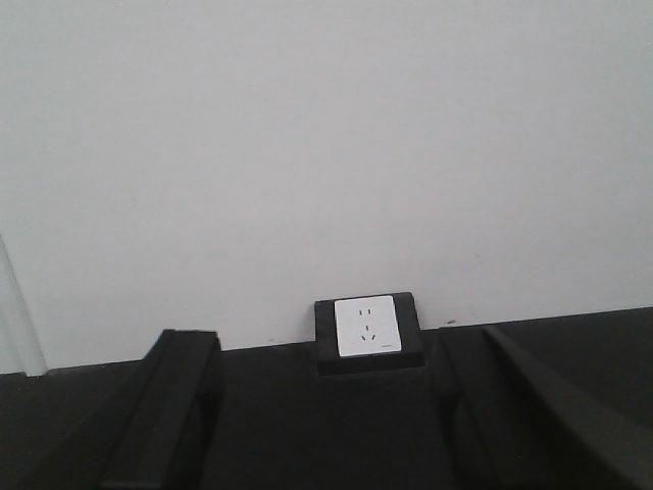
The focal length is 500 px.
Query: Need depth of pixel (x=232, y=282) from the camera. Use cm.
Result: 74.4
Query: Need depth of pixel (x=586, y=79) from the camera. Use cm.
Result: 65.3
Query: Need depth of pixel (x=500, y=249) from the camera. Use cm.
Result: 73.1
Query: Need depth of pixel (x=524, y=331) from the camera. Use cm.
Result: 74.2
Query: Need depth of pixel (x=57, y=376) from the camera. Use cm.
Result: 76.7
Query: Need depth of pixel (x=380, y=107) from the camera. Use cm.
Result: 66.2
